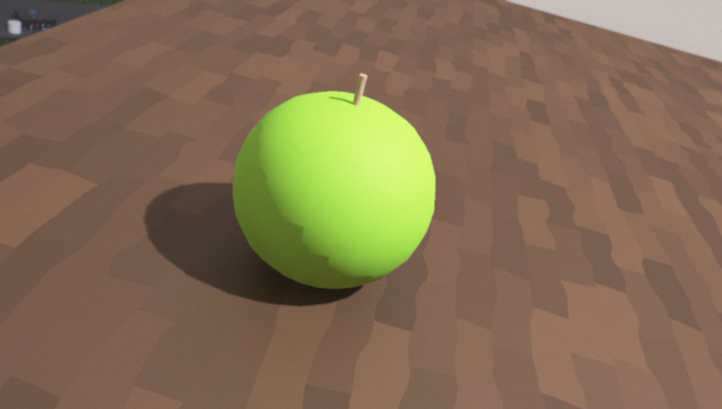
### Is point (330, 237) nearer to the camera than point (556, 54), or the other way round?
point (330, 237)

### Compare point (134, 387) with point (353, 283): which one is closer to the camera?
point (134, 387)

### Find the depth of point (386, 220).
19.6 centimetres

